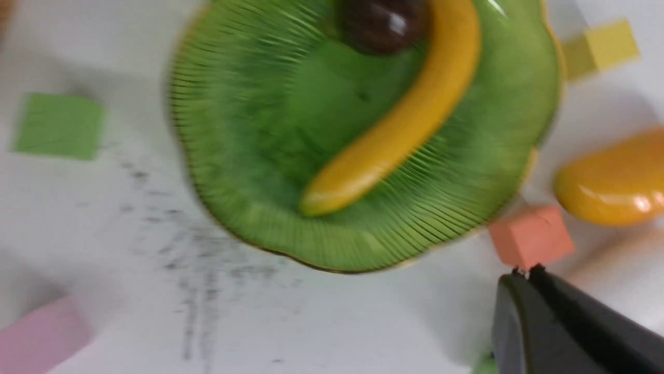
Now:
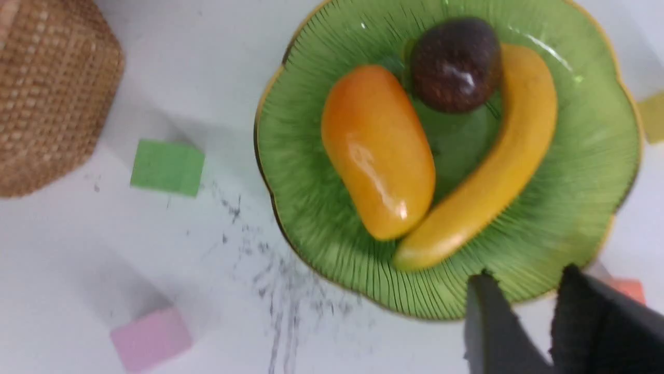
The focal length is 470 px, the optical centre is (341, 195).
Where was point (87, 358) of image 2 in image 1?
out of view
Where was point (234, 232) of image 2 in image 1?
[139, 199]
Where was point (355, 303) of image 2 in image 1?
[278, 265]
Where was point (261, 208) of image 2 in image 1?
[168, 171]
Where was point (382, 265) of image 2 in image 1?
[302, 218]
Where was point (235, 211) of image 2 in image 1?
[140, 174]
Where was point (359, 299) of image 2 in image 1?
[284, 258]
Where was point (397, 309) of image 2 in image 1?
[325, 265]
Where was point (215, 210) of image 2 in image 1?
[113, 178]
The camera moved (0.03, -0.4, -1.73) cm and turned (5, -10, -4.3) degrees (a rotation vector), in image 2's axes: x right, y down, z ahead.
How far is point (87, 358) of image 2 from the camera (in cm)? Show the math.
Match in image 1: out of view, so can't triangulate
Depth ≈ 34.9 cm
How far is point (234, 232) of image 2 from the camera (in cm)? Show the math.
Match in image 1: (139, 199)
Lens distortion: small
Without the rotation = (139, 199) rotated by (-5, 10, 4.3) degrees = (229, 227)
Parallax in x = 229 - 234 = -5 px, too small to triangulate
Depth ≈ 35.4 cm
